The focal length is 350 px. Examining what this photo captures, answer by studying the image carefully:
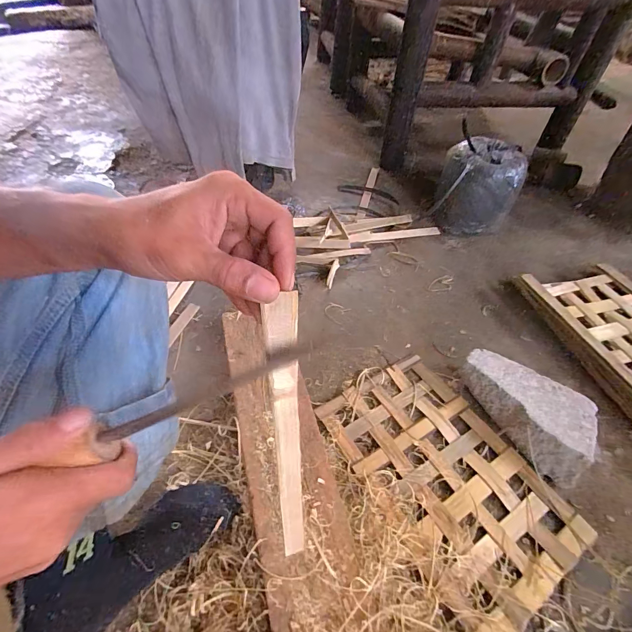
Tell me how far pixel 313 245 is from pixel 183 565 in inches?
25.72

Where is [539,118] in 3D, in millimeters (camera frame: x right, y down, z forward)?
(888, -786, 1397)

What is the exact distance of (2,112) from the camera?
1321mm

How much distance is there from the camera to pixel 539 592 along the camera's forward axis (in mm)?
415

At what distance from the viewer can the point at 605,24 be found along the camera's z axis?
2.838 feet

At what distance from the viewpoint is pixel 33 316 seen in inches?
11.73

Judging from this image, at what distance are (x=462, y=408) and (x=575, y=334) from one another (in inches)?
10.40

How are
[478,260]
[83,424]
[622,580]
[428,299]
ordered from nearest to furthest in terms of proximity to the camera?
[83,424], [622,580], [428,299], [478,260]

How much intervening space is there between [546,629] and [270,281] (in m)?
0.52

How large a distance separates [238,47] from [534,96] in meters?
0.90

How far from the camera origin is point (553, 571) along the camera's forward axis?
0.43 meters

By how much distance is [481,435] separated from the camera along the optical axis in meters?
0.55

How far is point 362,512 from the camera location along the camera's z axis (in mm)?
461

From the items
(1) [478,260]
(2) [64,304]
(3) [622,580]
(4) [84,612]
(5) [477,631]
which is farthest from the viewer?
(1) [478,260]

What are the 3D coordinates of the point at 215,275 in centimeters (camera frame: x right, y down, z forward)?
(-5.6, -2.2, 19.5)

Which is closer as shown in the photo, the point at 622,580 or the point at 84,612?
the point at 84,612

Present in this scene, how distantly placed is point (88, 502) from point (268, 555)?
28.3 cm

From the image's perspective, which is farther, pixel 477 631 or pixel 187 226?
pixel 477 631

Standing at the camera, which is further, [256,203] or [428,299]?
[428,299]

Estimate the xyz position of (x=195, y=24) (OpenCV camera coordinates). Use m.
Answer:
(-0.193, -0.466, 0.562)

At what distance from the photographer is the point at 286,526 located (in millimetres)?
382

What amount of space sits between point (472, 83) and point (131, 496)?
4.067 feet

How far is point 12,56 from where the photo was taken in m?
1.83
